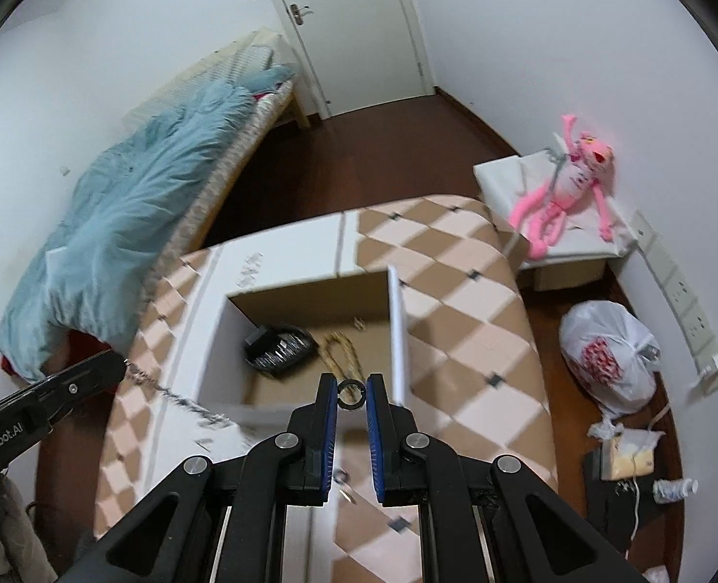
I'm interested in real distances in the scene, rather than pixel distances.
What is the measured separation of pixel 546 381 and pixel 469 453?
0.539 metres

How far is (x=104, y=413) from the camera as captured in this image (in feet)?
2.997

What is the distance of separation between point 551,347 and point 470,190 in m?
0.736

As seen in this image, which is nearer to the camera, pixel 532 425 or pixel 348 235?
pixel 532 425

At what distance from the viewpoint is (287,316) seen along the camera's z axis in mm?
311

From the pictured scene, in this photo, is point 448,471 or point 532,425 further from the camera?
point 532,425

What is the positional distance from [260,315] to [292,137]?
2160 millimetres

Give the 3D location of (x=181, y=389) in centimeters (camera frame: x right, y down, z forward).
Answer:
(-22.6, 12.2, 31.7)

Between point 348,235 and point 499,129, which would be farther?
point 499,129

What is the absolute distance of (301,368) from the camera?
0.961ft

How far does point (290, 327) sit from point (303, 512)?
18.5 centimetres

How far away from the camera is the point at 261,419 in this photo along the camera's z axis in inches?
9.16

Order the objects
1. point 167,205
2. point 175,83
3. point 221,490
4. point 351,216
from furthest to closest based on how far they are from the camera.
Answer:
point 175,83 → point 167,205 → point 351,216 → point 221,490

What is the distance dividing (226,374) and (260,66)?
7.093 feet

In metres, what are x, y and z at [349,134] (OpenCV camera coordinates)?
(-0.054, -1.028, 1.766)

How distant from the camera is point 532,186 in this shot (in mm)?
740

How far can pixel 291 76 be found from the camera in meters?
1.606

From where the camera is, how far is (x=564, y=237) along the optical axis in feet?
1.965

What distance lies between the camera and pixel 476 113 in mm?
1394

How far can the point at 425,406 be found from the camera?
0.786 feet

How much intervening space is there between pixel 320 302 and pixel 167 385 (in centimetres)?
25.0

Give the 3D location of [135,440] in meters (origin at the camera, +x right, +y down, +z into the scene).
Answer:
(-0.303, 0.199, 0.282)

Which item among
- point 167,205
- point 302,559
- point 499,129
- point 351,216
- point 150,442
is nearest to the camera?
point 302,559
